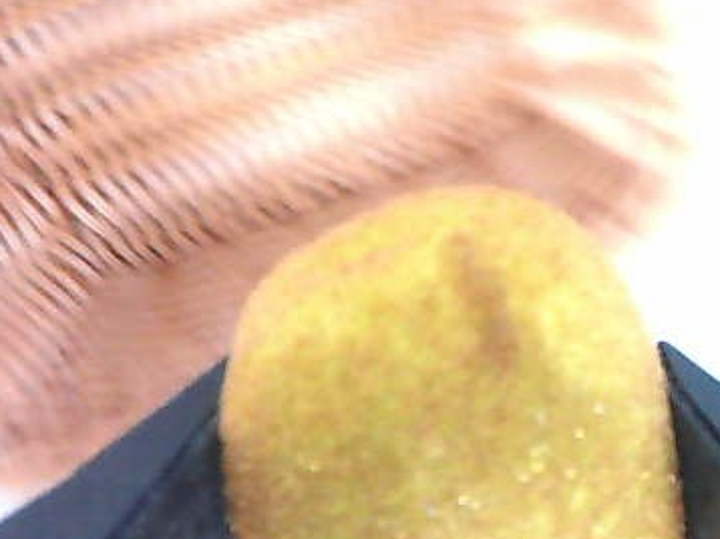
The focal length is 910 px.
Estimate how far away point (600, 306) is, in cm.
9.8
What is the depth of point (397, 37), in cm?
25.3
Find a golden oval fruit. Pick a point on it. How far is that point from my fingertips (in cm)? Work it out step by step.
Where the fingertips would meet: at (464, 371), depth: about 12.3 cm
Golden oval fruit: at (453, 415), depth: about 9.1 cm
Ahead = object depth - fingertip depth = 9.1 - 12.3 = -3.2 cm
Right of the fingertips: about -0.1 cm
Down from the fingertips: about -0.3 cm
Total distance = sqrt(ahead^2 + right^2 + down^2) = sqrt((-3.2)^2 + (-0.1)^2 + (-0.3)^2) = 3.2 cm
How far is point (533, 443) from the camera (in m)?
0.091
